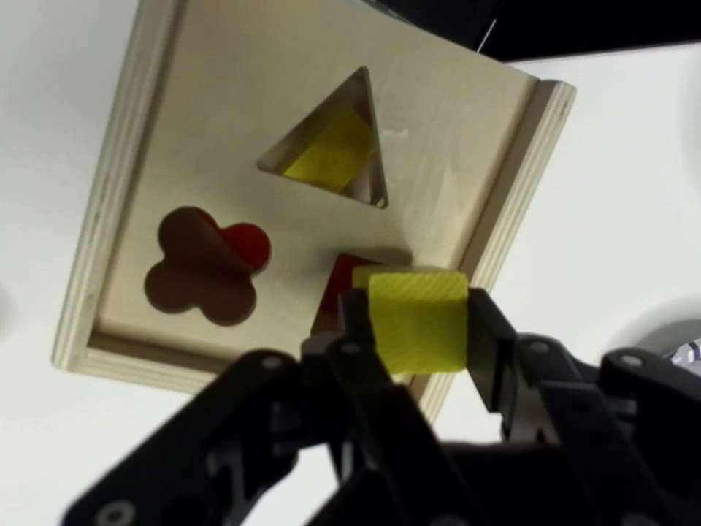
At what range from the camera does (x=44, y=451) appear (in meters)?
0.326

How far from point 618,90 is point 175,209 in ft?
0.989

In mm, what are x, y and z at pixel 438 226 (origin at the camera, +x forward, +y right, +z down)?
(199, 32, -14)

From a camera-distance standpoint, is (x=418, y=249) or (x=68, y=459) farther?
(x=68, y=459)

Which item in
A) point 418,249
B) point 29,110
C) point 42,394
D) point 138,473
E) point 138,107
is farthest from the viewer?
point 42,394

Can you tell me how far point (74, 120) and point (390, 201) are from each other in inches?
7.39

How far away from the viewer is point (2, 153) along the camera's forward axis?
0.887 ft

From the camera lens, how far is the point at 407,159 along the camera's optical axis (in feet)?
0.620

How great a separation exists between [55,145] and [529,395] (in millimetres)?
269

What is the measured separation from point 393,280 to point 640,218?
0.290 m

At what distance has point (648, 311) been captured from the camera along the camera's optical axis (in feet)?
1.355

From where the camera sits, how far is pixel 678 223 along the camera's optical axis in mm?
395

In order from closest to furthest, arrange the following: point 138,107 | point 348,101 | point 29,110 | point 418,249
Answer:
point 138,107 → point 348,101 → point 418,249 → point 29,110

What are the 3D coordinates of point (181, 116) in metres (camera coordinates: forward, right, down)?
(0.164, -0.053, -0.046)

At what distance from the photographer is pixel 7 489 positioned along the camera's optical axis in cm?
32.8

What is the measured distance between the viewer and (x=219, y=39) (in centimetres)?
16.0

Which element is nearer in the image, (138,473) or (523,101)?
(138,473)

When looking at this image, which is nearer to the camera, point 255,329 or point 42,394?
point 255,329

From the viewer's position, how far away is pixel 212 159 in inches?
6.73

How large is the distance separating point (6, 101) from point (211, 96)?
6.64 inches

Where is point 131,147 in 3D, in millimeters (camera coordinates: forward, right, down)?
(154, -65, -34)

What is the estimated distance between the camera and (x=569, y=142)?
0.353m

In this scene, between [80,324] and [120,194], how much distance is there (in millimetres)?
44
